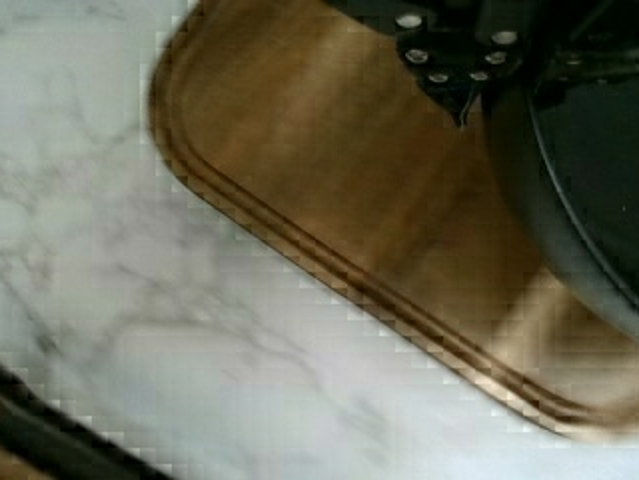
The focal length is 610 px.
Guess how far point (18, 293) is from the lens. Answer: 33.1 cm.
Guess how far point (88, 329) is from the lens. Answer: 32.6 cm.
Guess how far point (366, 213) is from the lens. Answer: 30.1 cm.
